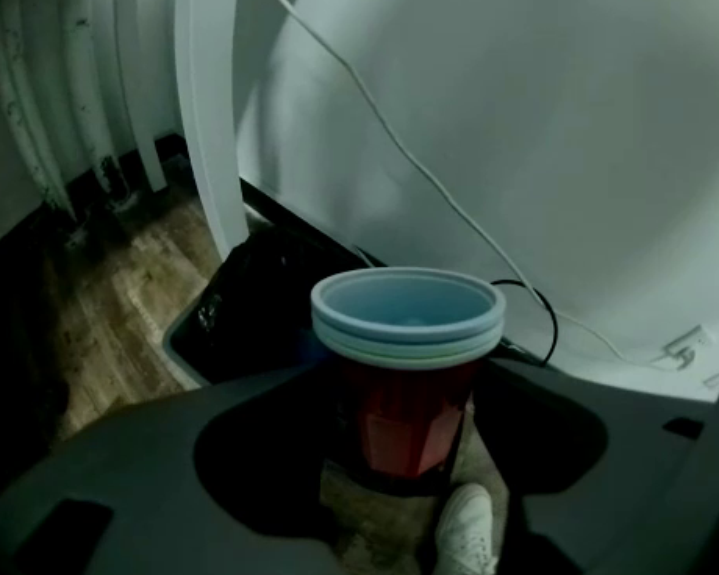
### Locate any bin with one point.
<235, 292>

### From the camera, how far is the surface at <588, 100>?
129 millimeters.

